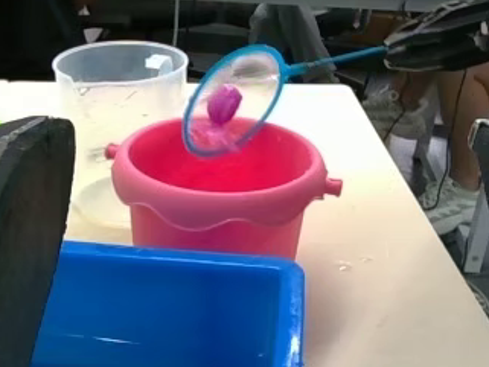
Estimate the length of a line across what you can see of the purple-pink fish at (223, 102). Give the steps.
True size ≈ 2.7 cm
Edge pixels: (212, 124), (232, 85)
Apparent size = √((232 - 212)² + (124 - 85)²) = 44 px
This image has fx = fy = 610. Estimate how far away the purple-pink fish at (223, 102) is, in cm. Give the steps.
Depth = focal length · true size / apparent size = 610 · 2.7 / 44 = 37.4 cm
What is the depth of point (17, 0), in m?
0.991
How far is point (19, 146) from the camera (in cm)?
7.5
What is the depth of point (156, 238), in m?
0.306
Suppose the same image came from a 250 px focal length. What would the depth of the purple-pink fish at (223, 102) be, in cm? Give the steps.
Depth = focal length · true size / apparent size = 250 · 2.7 / 44 = 15.3 cm
